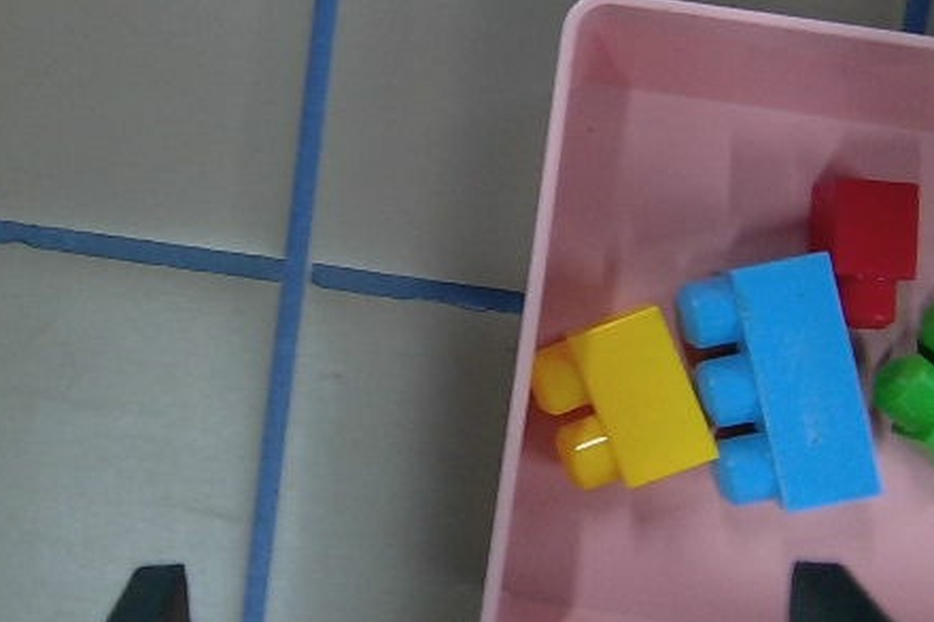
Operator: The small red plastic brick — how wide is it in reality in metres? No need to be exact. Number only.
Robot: 0.03
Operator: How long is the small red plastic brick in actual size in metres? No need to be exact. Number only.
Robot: 0.06
